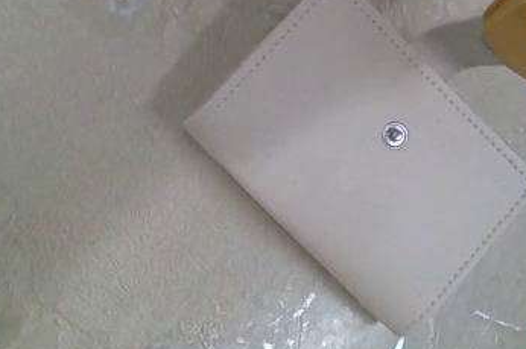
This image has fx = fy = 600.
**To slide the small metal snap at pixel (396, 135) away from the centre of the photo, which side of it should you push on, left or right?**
left

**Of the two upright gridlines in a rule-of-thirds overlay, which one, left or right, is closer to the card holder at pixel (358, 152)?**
right

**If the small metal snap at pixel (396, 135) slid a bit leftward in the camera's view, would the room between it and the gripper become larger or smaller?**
smaller

